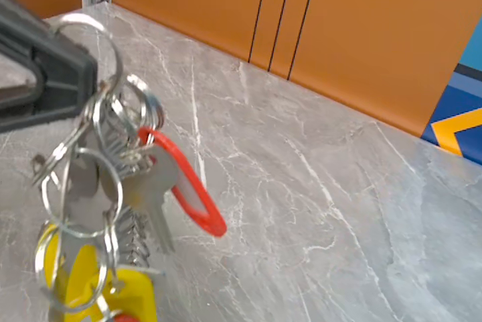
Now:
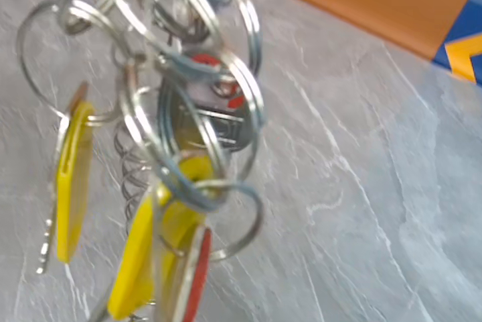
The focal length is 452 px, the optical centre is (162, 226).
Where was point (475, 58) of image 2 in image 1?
[459, 134]
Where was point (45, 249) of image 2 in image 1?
hidden
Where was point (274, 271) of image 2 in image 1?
[272, 296]
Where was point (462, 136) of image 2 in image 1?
[446, 196]
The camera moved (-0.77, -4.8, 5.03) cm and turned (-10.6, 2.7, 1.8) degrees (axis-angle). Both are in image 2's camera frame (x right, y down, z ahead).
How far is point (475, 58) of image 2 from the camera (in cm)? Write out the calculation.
In image 1: (459, 134)
Lens distortion: small, but non-square pixels can throw off triangulation
Depth by eye: about 50.1 cm
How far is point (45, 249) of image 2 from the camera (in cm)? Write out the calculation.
In image 1: hidden, so can't triangulate
Depth by eye: about 30.9 cm
